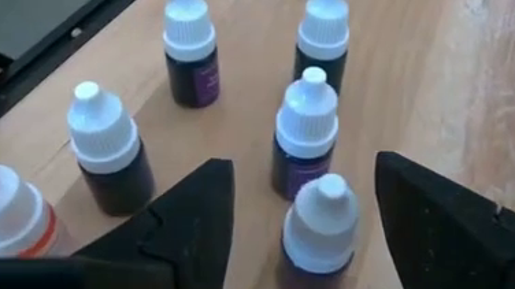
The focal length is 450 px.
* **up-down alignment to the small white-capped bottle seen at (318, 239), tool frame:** 0.7 centimeters down
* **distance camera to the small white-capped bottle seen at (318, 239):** 9.5 centimeters
